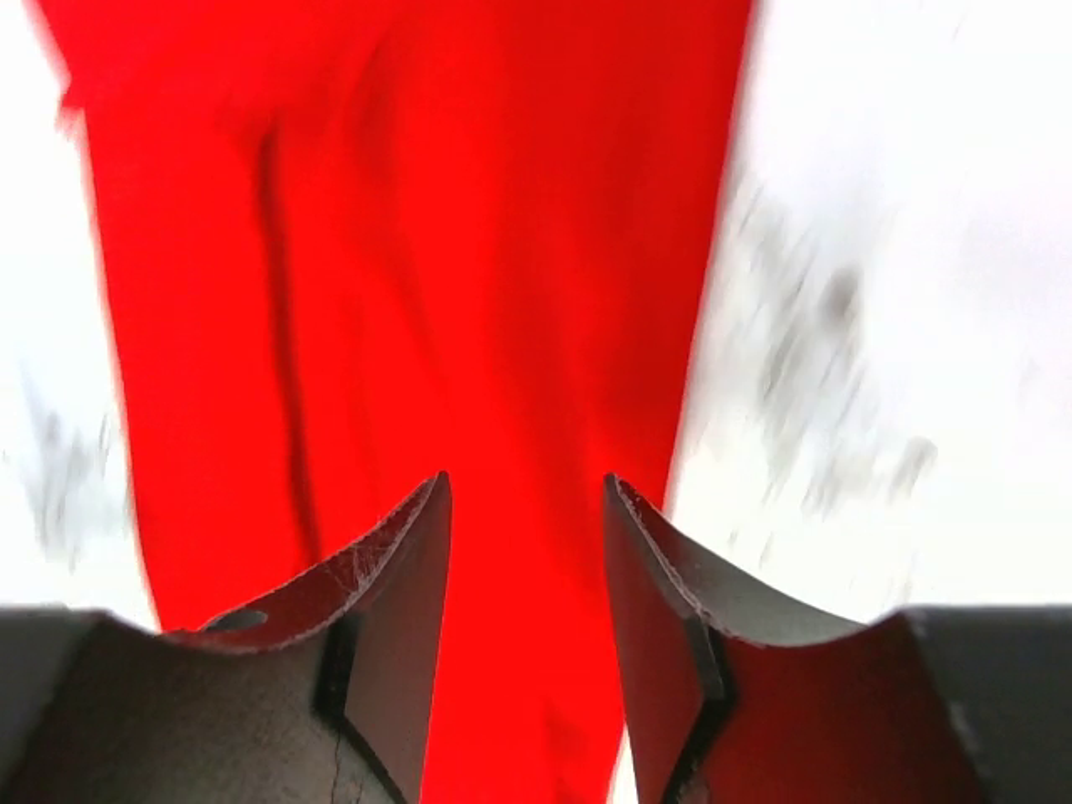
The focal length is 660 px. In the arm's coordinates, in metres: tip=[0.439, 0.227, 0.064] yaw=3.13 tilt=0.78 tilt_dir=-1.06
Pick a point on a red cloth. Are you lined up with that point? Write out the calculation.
Red cloth: pixel (419, 252)
Going straight down, the gripper lands at: (597, 443)
Gap right in the picture ≈ -0.059 m
Gap up in the picture ≈ 0.055 m
Picture right, in the arm's axes = (cos(yaw), sin(yaw)) = (cos(3.13), sin(3.13)) = (-1.000, 0.012)
Picture up, in the arm's axes = (-sin(yaw), cos(yaw)) = (-0.012, -1.000)
Move = gap right * picture right + gap up * picture up = -0.059 * (-1.000, 0.012) + 0.055 * (-0.012, -1.000) = (0.058, -0.056) m
Goal = tip + move = (0.439, 0.227) + (0.058, -0.056) = (0.497, 0.171) m
Distance to move = sqrt(0.058^2 + (-0.056)^2) = 0.081 m
Lined up (within 0.02 m)? 0.081 >= 0.02, so no
